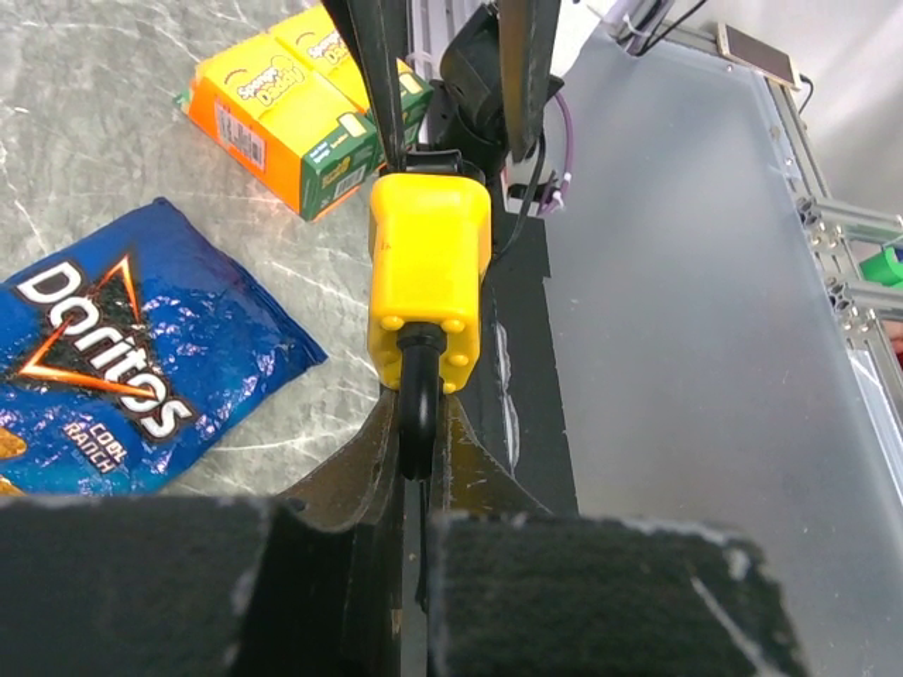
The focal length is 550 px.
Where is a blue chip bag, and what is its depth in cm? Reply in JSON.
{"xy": [143, 342], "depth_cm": 34.9}
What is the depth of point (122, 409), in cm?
33.2
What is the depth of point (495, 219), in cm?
51.4
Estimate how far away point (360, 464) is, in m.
0.095
